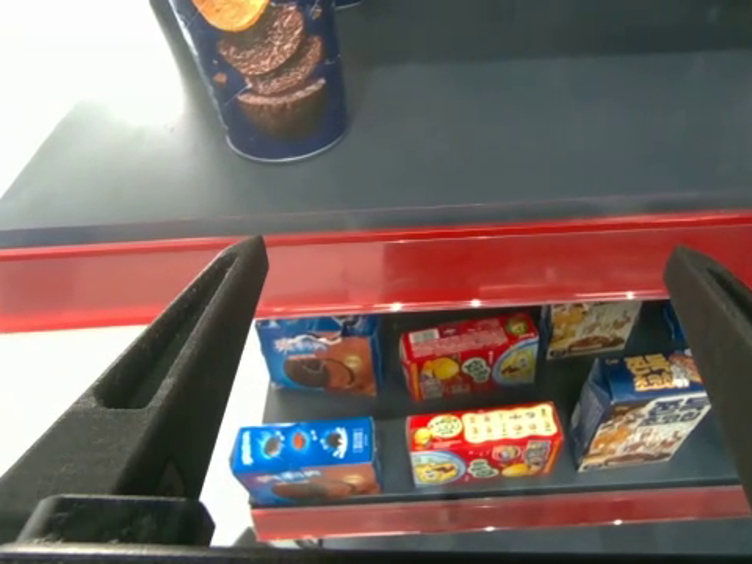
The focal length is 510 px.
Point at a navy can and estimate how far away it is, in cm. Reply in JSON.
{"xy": [262, 41], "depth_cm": 21.2}
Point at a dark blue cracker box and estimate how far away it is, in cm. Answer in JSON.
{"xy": [301, 462], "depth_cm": 46.9}
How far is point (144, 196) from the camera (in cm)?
23.6
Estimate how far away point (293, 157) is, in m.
0.252
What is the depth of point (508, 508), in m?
0.533
